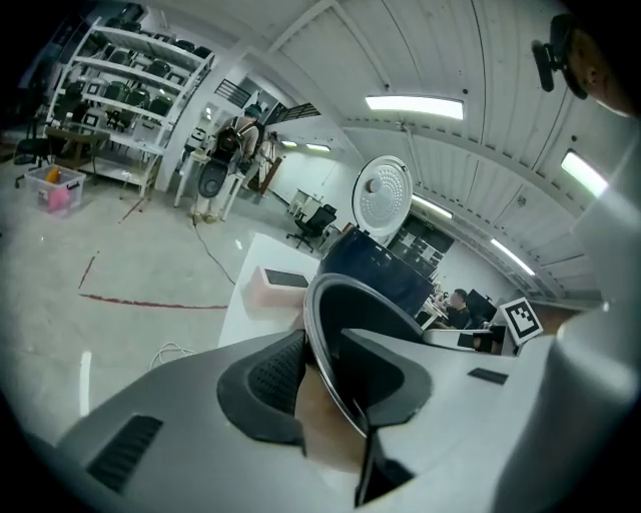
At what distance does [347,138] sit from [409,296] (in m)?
3.943

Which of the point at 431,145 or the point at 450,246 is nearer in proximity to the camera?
the point at 431,145

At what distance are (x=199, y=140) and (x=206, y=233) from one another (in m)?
5.759

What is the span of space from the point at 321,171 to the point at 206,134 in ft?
15.661

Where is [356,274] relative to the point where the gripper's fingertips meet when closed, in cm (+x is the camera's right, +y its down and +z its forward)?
(6.0, -1.7, 18.6)

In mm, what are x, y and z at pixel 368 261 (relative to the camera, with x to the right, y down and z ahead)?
(92, 10, 294)

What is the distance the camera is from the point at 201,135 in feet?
13.055

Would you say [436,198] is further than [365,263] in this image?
Yes

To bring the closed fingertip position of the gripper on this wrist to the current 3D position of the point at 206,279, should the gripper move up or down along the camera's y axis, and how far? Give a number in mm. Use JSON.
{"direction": "down", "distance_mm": 146}

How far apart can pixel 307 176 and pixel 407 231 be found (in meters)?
3.659

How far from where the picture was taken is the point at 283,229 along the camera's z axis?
10.833ft

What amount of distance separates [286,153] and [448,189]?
4979 millimetres

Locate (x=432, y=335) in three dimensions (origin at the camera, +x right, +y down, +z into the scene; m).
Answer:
(0.153, 0.111, 0.169)

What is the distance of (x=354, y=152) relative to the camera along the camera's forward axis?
376.3 centimetres

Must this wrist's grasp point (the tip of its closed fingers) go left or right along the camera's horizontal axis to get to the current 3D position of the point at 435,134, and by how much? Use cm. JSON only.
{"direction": "right", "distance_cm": 160.2}

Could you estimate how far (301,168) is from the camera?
14.389 feet

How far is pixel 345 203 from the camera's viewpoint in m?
3.790

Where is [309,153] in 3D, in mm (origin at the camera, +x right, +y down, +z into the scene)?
(-387, -3274, 4298)

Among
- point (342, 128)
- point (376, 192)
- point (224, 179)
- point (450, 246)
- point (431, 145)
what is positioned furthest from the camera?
point (450, 246)

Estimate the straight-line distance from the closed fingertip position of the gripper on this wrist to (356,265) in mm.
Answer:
203

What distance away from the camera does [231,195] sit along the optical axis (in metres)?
1.932

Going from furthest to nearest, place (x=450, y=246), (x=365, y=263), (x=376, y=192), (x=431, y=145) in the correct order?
(x=450, y=246) → (x=431, y=145) → (x=376, y=192) → (x=365, y=263)

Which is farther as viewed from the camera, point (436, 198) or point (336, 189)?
point (336, 189)

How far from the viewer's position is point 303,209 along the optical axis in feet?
14.088

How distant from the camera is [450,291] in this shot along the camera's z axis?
3648 mm

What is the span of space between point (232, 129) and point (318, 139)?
3.676 meters

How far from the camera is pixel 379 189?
437mm
